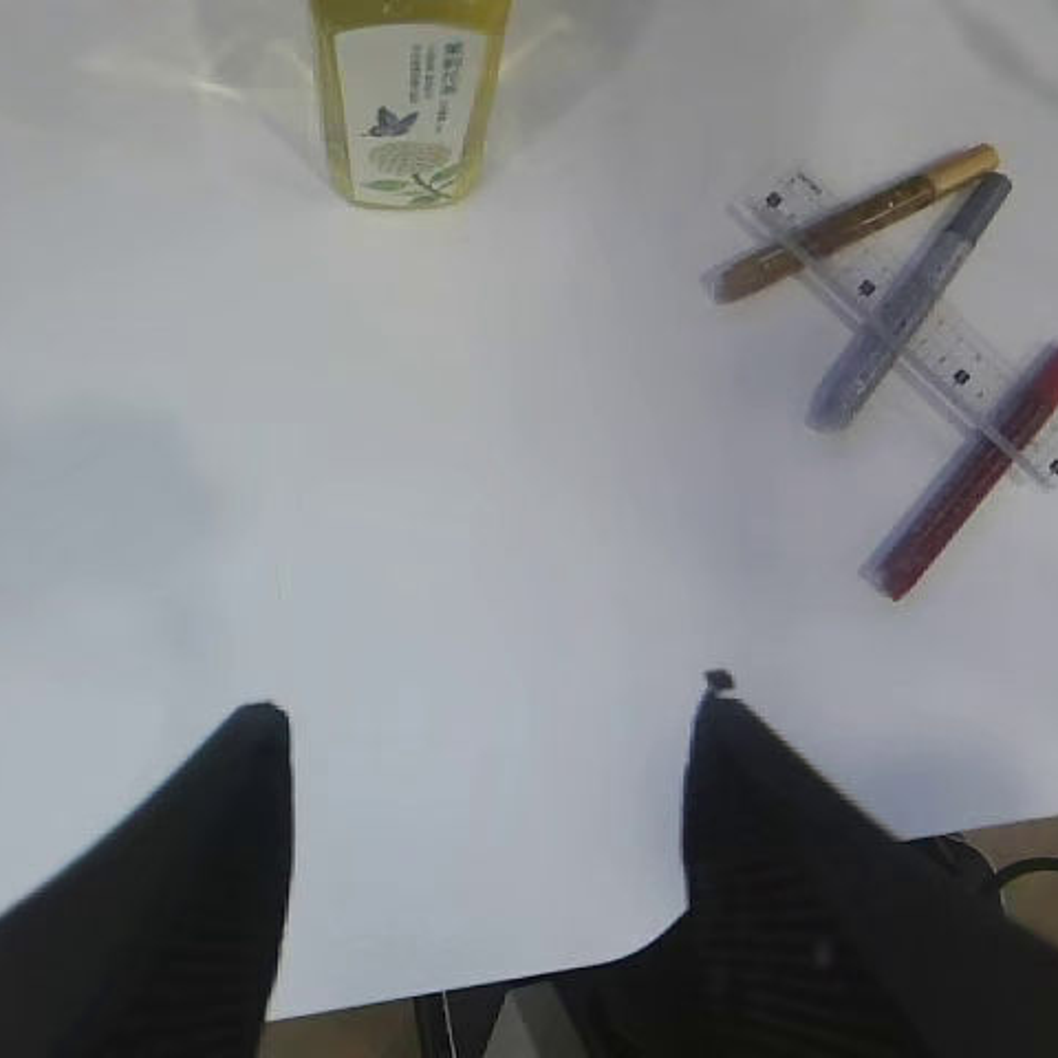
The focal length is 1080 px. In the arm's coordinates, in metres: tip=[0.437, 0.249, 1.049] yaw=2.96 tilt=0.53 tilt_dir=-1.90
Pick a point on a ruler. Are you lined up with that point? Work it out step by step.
Ruler: pixel (915, 329)
Where the gripper would land: (409, 698)
Gap right in the picture ≈ 0.200 m
Gap up in the picture ≈ 0.147 m
Picture right, in the arm's axes = (cos(yaw), sin(yaw)) = (cos(2.96), sin(2.96)) = (-0.984, 0.181)
Picture up, in the arm's axes = (-sin(yaw), cos(yaw)) = (-0.181, -0.984)
Move = gap right · picture right + gap up · picture up = 0.200 · (-0.984, 0.181) + 0.147 · (-0.181, -0.984) = (-0.223, -0.108) m
Goal = tip + move = (0.437, 0.249) + (-0.223, -0.108) = (0.214, 0.141) m
Distance to move = √((-0.223)² + (-0.108)²) = 0.248 m
Lined up (within 0.02 m)? 0.248 ≥ 0.02, so no
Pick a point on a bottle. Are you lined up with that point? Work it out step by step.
Bottle: pixel (408, 93)
Where the gripper would land: (409, 698)
Gap right in the picture ≈ -0.007 m
Gap up in the picture ≈ 0.188 m
Picture right, in the arm's axes = (cos(yaw), sin(yaw)) = (cos(2.96), sin(2.96)) = (-0.984, 0.181)
Picture up, in the arm's axes = (-sin(yaw), cos(yaw)) = (-0.181, -0.984)
Move = gap right · picture right + gap up · picture up = -0.007 · (-0.984, 0.181) + 0.188 · (-0.181, -0.984) = (-0.027, -0.186) m
Goal = tip + move = (0.437, 0.249) + (-0.027, -0.186) = (0.410, 0.063) m
Distance to move = √((-0.027)² + (-0.186)²) = 0.188 m
Lined up (within 0.02 m)? 0.188 ≥ 0.02, so no
